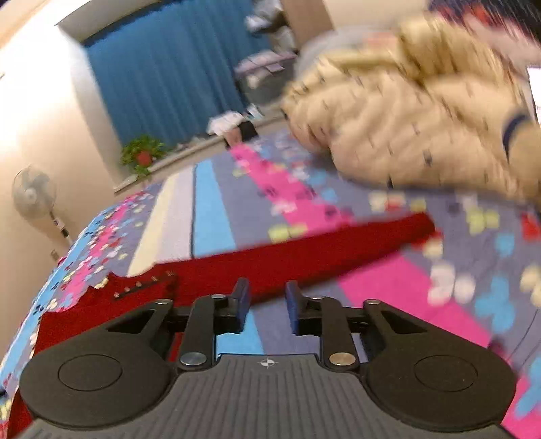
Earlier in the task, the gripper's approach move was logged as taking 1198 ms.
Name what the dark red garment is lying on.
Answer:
the patterned bedspread
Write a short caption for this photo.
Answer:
Gripper over a bed with a dark red garment
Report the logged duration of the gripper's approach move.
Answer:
The approach move was logged as taking 1198 ms.
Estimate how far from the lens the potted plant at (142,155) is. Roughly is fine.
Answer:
2.0m.
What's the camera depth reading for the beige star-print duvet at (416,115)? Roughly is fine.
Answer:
0.4m.
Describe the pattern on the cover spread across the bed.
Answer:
multicoloured patches with dots
